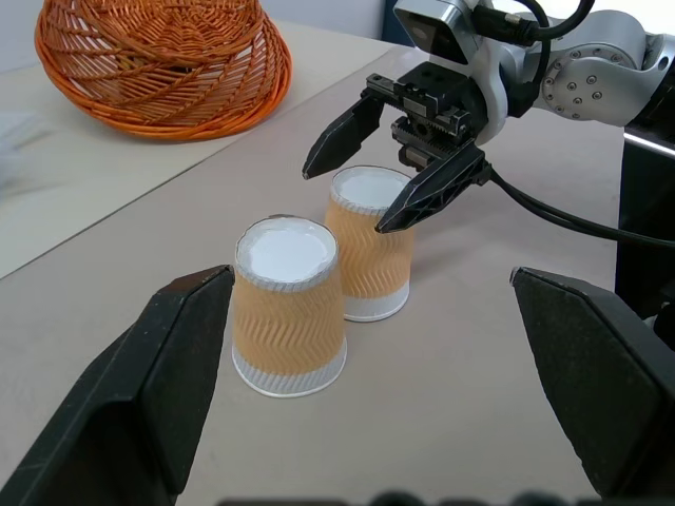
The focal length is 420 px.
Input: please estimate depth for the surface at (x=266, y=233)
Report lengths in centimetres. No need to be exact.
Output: 22
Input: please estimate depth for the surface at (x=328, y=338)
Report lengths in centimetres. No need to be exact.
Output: 23
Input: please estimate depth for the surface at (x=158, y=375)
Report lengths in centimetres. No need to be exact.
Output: 6
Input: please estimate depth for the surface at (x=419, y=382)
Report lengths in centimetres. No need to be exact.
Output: 24
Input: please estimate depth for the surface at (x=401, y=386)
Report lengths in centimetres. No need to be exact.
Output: 24
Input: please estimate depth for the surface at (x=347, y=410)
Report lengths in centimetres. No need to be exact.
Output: 23
